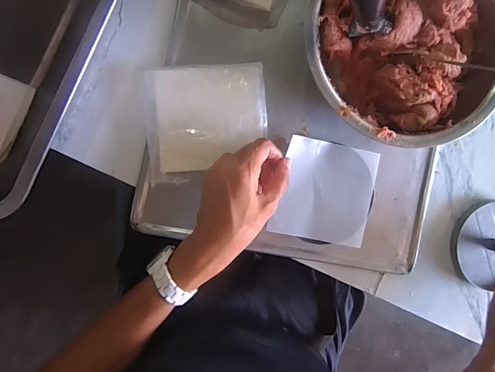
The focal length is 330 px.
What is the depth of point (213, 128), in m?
0.35
